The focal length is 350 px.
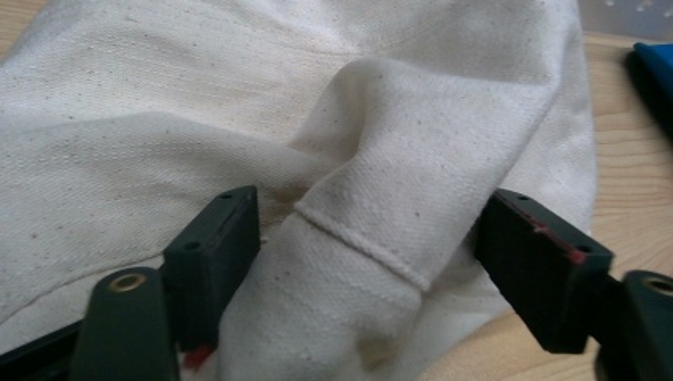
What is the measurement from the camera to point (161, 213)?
0.104 meters

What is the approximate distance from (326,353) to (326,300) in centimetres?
1.1

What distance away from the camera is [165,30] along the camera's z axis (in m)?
0.137

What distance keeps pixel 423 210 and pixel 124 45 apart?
0.372 ft

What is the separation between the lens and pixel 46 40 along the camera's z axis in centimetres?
10.1

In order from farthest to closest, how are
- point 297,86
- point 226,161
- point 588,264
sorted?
1. point 297,86
2. point 226,161
3. point 588,264

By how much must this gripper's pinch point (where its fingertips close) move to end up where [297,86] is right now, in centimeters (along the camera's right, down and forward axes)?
(-2.8, -5.5, 4.5)

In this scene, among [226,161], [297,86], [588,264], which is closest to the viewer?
[588,264]

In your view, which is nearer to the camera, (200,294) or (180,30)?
(200,294)

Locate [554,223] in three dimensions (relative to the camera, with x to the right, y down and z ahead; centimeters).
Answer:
(5.0, 0.7, 7.9)

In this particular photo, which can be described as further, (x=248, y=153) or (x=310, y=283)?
(x=248, y=153)

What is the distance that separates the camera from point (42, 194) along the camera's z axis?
0.293 ft

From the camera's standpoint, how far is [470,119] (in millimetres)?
88

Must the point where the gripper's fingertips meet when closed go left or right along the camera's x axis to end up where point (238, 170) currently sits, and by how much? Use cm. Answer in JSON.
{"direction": "left", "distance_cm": 4.2}

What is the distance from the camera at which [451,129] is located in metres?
0.086

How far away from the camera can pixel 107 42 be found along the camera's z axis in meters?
0.113

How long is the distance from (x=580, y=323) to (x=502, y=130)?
4.7 centimetres

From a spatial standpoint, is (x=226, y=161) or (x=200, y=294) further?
(x=226, y=161)

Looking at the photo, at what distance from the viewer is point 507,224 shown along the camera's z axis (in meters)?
0.087

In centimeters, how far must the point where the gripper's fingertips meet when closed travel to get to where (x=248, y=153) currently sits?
4.3

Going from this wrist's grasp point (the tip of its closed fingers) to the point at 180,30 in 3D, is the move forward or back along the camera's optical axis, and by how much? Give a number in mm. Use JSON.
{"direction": "forward", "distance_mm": 28}

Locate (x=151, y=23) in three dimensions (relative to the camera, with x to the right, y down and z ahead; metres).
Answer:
(-0.074, -0.067, 0.137)

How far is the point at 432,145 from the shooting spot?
0.084 m

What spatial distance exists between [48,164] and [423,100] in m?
0.101

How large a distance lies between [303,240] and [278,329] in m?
0.020

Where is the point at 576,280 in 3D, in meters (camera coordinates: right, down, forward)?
(0.047, 0.017, 0.067)

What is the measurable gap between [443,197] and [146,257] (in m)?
0.082
